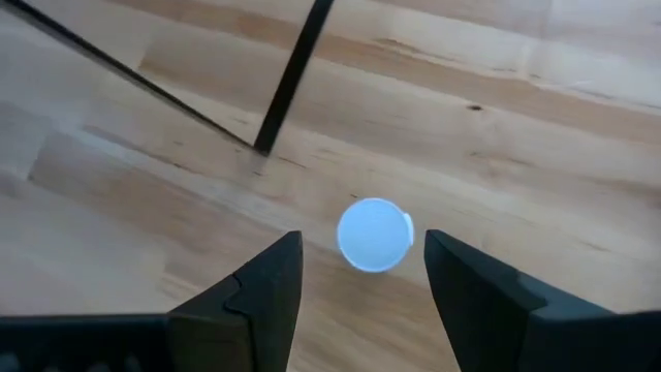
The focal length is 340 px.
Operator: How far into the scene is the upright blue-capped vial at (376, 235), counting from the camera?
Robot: It's roughly 0.12 metres from the lens.
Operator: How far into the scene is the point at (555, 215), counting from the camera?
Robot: It's roughly 0.17 metres from the lens.
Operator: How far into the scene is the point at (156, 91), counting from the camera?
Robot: It's roughly 0.21 metres from the lens.
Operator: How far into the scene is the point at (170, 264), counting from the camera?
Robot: It's roughly 0.19 metres from the lens.
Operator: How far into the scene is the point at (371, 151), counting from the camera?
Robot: It's roughly 0.19 metres from the lens.
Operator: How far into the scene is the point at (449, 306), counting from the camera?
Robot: It's roughly 0.09 metres from the lens.
